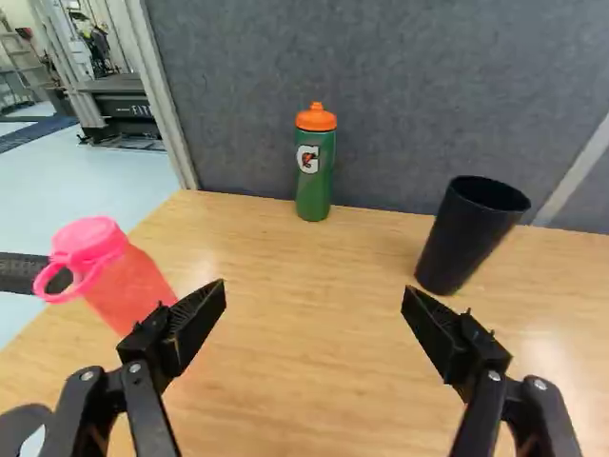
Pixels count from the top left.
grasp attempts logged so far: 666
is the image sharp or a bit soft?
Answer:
It's a bit soft overall, with the pink item on the left looking blurry.
Checking: how far is the green bottle seen at (x=315, y=171) from my camera right now? Round it. Use a full sentence.
Answer:
In this image, the depth of the green bottle seen at (x=315, y=171) is roughly 42 cm.
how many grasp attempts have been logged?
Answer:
666 grasp attempts
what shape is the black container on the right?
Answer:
It's a tapered cylinder, wider at the open top than at the base.
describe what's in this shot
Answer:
A wooden table with a green bottle, a tilted dark cup and a pink bottle on it, seen between two black gripper fingers, with a grey partition behind.
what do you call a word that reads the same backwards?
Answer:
a palindrome
